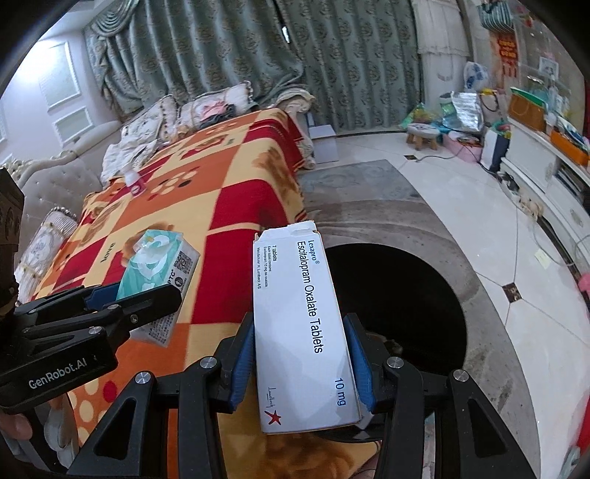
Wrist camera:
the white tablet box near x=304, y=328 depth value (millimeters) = 99
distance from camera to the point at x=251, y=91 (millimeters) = 1264
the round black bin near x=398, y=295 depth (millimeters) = 248
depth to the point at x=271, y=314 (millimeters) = 106
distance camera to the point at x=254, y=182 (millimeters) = 363
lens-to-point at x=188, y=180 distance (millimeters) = 458
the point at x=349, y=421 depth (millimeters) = 72
